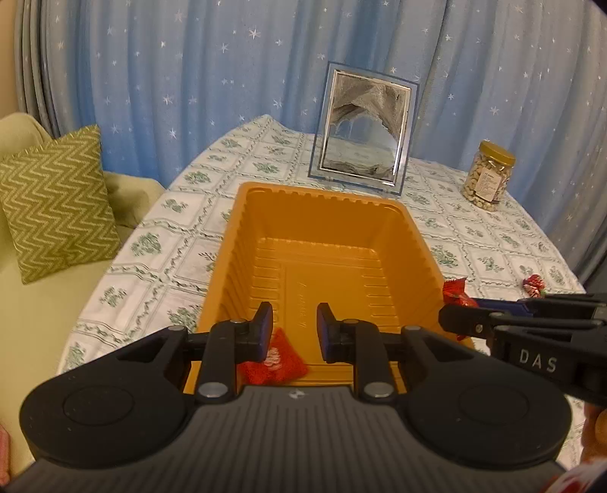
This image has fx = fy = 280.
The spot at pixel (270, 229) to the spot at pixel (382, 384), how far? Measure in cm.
30.5
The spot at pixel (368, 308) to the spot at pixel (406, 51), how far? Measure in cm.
64.3
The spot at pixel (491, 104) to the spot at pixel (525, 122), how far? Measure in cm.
20.4
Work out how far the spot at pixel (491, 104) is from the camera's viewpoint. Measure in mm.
625
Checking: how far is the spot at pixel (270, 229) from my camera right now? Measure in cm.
35.8
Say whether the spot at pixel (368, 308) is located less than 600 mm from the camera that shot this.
Yes
